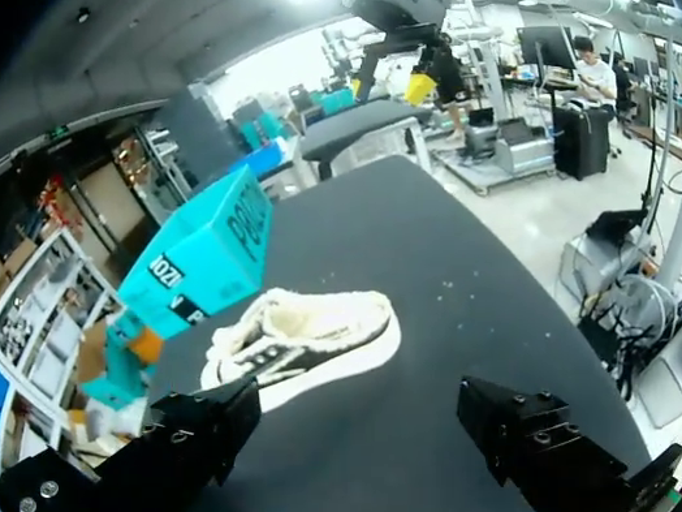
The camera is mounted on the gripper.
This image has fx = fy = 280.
Prompt: Out of the point at (305, 87) and the point at (193, 369), which one is the farther away?
Response: The point at (305, 87).

Prompt: How distant is the shoebox @ (201, 259) from the point at (305, 87)?
Response: 5176 mm.

Prompt: What's the camera depth reading for the shoebox @ (201, 259)?
Response: 426 mm.

Prompt: For the log: distance between the point at (193, 369) and the point at (559, 231)?
Response: 1691 mm.

Prompt: what is distance of the point at (266, 412) to the camera
Response: 284 mm.

Prompt: How far does the point at (503, 326) lie from the point of view of this shot?
Response: 250 mm.

Prompt: Say which is nearer to the lens: the point at (559, 231) or the point at (404, 106).
Response: The point at (559, 231).

Prompt: Depth reading at the point at (237, 111)?
Response: 1667 mm.

